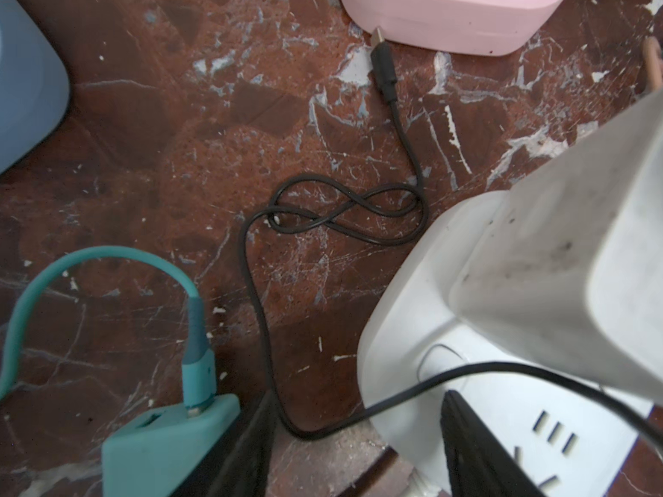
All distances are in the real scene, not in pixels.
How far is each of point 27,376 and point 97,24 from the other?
0.471 ft

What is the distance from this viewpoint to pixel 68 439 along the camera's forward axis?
129mm

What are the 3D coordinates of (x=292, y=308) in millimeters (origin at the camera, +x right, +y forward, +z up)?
(-16, 129, -24)

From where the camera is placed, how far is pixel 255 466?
0.083m

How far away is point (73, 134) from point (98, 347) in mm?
86

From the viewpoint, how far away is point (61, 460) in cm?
12.9

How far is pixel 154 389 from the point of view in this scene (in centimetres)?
12.9

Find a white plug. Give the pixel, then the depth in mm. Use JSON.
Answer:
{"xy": [615, 278], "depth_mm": 39}

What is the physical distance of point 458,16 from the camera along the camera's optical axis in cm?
11.0

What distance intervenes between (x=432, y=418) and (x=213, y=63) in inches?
6.41

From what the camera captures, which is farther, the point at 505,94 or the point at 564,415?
the point at 505,94

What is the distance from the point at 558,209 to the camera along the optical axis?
58mm

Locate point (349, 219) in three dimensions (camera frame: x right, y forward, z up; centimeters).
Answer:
(0.9, 13.0, 1.2)

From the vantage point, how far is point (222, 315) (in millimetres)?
129

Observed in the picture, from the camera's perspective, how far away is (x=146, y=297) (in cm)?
13.1

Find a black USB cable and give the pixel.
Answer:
(349, 212)

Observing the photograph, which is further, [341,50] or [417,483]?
[341,50]

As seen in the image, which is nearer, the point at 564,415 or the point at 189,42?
the point at 564,415

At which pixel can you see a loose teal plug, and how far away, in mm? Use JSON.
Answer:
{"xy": [162, 451], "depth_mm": 102}

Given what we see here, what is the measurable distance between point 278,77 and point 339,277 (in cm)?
9.0
